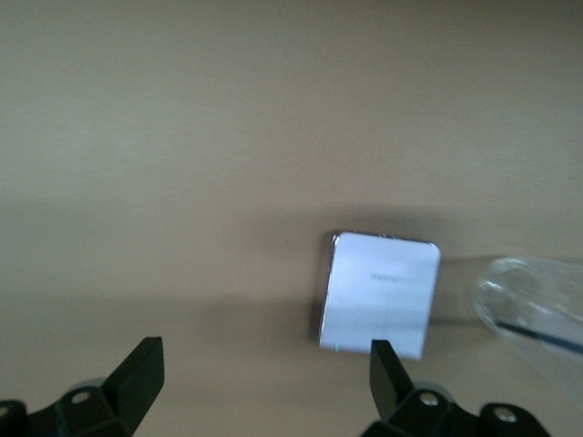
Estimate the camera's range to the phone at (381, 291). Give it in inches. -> About 10.0 inches.
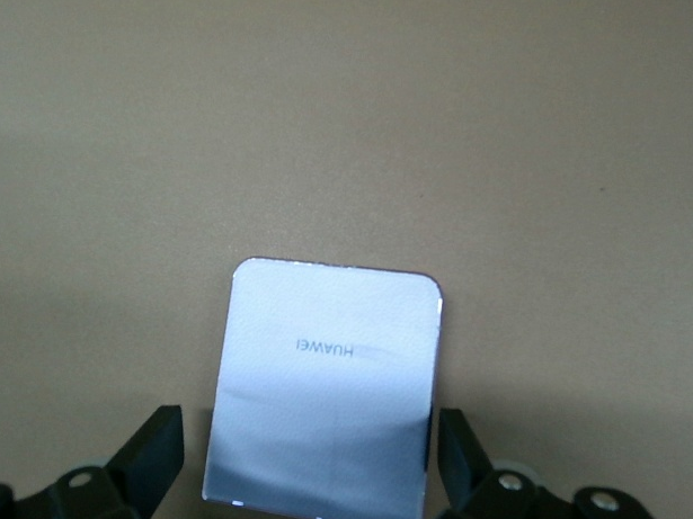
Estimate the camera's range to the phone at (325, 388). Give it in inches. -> About 5.8 inches.
